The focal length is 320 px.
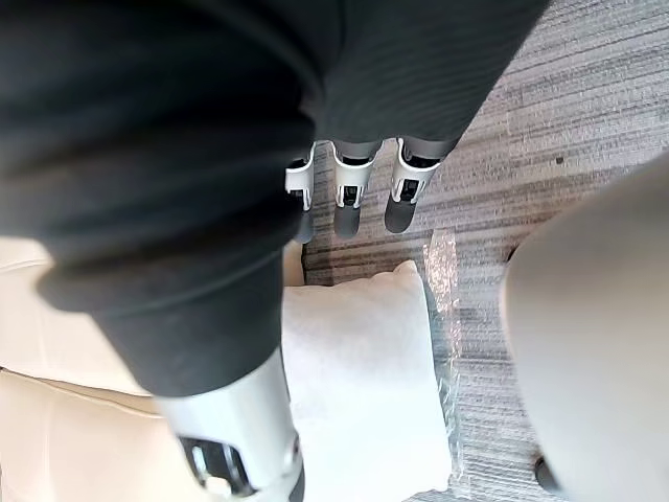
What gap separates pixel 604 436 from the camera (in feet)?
0.26

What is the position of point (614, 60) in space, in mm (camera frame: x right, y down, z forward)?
(410, -295, 446)

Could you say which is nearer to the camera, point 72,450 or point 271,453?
point 271,453

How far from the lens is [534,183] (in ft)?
1.63

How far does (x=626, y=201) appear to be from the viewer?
3.24 inches

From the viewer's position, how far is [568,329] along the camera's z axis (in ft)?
0.28

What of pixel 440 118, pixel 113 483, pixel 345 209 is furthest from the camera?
pixel 113 483

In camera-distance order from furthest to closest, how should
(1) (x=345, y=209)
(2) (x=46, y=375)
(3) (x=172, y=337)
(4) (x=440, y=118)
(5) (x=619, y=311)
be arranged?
1. (2) (x=46, y=375)
2. (1) (x=345, y=209)
3. (4) (x=440, y=118)
4. (5) (x=619, y=311)
5. (3) (x=172, y=337)

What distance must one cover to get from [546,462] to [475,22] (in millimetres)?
627

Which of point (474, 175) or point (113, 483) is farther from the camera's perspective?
point (474, 175)

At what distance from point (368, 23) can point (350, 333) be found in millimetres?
373

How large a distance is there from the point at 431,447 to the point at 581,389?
1.611 ft

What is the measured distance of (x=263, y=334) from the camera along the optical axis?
0.220 ft

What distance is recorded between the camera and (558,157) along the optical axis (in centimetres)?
48.1

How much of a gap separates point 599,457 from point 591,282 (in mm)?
45

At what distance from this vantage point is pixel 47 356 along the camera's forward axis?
0.45 m

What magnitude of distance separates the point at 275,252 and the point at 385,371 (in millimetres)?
398

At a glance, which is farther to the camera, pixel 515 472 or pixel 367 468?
pixel 515 472

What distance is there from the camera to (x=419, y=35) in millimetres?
65

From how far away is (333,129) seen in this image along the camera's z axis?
0.10m

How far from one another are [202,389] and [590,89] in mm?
637

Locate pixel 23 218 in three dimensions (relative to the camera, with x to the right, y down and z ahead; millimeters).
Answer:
(-45, -7, 47)

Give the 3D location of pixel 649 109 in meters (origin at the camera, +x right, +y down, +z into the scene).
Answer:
(0.444, -0.216, 0.429)
